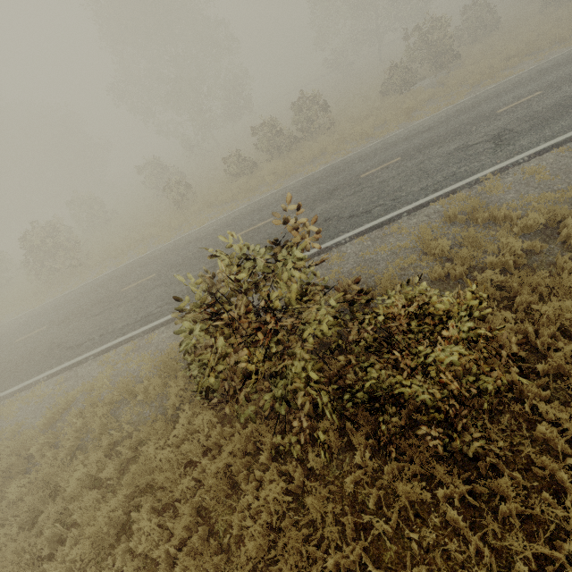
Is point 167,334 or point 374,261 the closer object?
point 374,261

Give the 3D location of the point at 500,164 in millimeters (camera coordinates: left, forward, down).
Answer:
(-6660, 8898, -3796)

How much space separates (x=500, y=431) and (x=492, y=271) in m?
3.01

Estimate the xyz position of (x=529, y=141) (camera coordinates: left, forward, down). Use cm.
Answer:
(-777, 912, -461)

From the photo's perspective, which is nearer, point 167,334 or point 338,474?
point 338,474

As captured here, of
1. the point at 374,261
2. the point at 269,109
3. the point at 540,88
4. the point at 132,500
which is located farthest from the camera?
the point at 269,109

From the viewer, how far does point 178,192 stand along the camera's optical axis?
792 inches

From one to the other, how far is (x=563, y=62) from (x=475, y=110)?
4687 mm

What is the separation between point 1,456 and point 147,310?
5340 millimetres

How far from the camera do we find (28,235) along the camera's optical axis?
18078 millimetres

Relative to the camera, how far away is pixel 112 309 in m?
11.9

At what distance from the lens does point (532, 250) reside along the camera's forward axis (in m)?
6.30

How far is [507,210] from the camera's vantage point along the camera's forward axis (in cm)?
699

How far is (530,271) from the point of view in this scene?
6035 mm

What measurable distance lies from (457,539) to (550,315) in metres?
3.79

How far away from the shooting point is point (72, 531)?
5.60 metres

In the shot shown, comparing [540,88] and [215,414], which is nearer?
[215,414]

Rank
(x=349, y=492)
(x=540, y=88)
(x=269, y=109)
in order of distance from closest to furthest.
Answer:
(x=349, y=492)
(x=540, y=88)
(x=269, y=109)

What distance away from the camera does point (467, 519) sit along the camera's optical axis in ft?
12.3

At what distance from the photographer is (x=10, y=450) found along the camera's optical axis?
7848 millimetres
